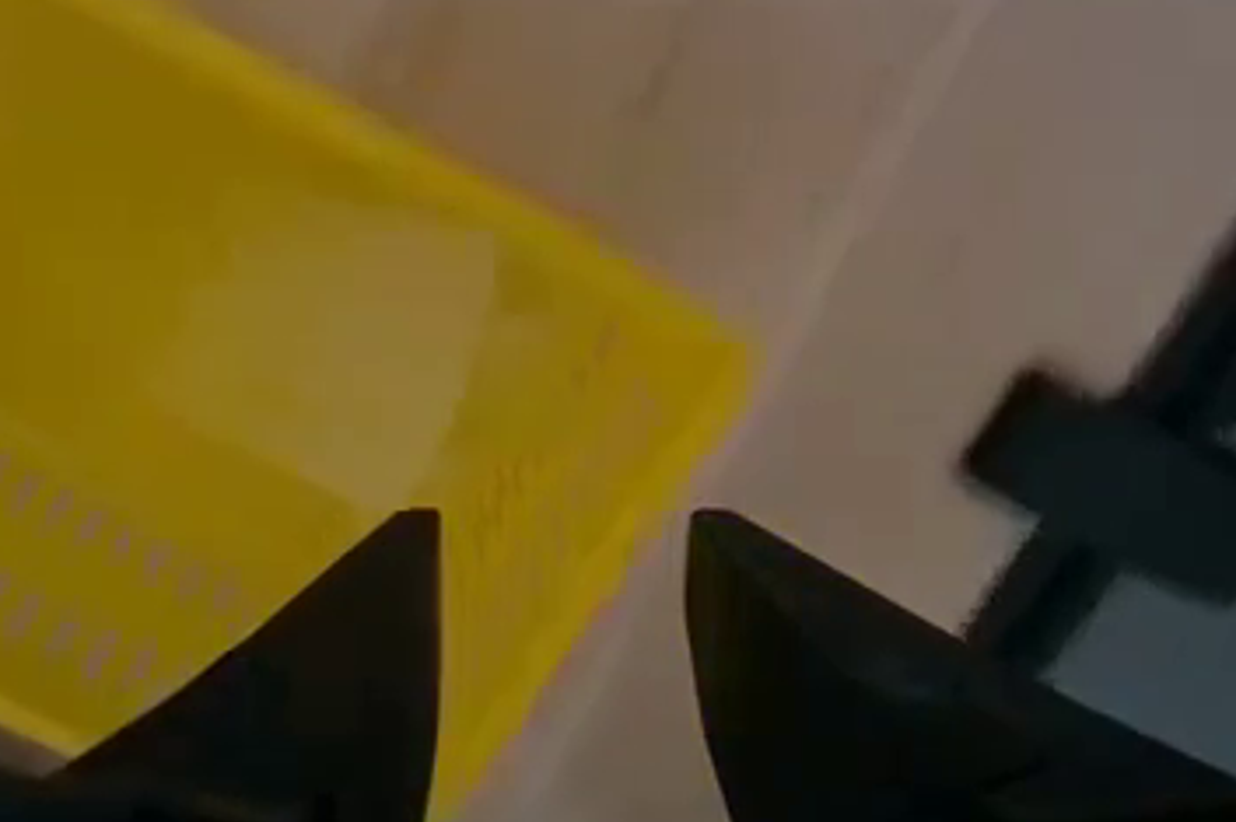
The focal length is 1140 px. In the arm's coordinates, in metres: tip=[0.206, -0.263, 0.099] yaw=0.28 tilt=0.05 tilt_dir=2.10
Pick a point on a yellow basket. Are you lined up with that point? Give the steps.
Yellow basket: pixel (40, 323)
Spot straight below the gripper: (535, 291)
Offset right in the picture ≈ -0.098 m
Offset up in the picture ≈ -0.007 m
Picture right, in the arm's axes = (cos(yaw), sin(yaw)) = (cos(0.28), sin(0.28)) = (0.961, 0.276)
Picture up, in the arm's axes = (-sin(yaw), cos(yaw)) = (-0.276, 0.961)
Move = offset right × picture right + offset up × picture up = -0.098 × (0.961, 0.276) + (-0.007) × (-0.276, 0.961) = (-0.092, -0.034) m
Target = tip + move = (0.206, -0.263) + (-0.092, -0.034) = (0.114, -0.297) m
Distance to move = √((-0.092)² + (-0.034)²) = 0.098 m
Lined up (within 0.02 m)? 0.098 ≥ 0.02, so no
